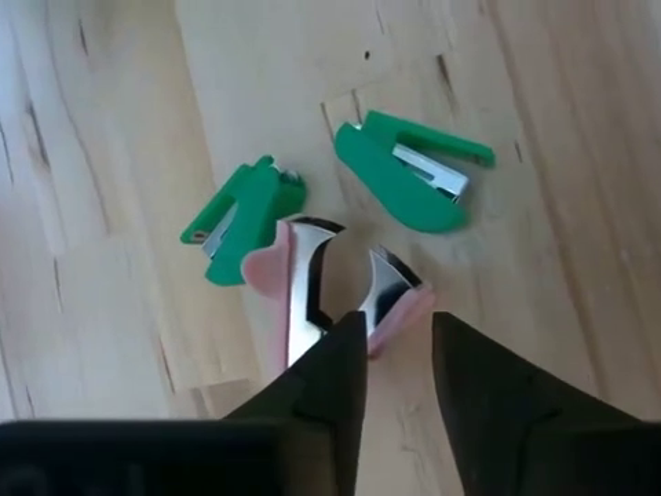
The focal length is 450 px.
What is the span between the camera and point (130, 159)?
16.9 cm

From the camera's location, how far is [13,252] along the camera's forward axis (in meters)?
0.199

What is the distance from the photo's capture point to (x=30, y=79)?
191mm

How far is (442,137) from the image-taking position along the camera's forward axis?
11.0 cm

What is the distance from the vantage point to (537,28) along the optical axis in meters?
0.111

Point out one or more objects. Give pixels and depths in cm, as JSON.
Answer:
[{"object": "pink stapler remover", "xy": [305, 287], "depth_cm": 12.4}]

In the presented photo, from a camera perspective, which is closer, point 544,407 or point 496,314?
point 544,407

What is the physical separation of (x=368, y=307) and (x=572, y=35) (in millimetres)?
88

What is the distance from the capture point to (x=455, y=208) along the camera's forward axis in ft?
0.354

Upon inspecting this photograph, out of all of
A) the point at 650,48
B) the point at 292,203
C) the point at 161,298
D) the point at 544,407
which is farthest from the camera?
the point at 161,298

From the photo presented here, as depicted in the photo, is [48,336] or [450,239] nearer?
[450,239]

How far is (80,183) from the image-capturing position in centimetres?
18.1

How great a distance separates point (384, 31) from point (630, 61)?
0.211 feet

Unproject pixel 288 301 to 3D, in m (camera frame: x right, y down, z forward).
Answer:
(-0.011, 0.015, 0.126)

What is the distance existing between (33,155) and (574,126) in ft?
0.662

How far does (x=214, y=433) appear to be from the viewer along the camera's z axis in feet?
0.117

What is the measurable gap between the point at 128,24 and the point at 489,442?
0.179 meters

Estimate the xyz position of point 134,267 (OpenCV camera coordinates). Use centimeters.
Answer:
(-7.3, 0.7, 17.0)
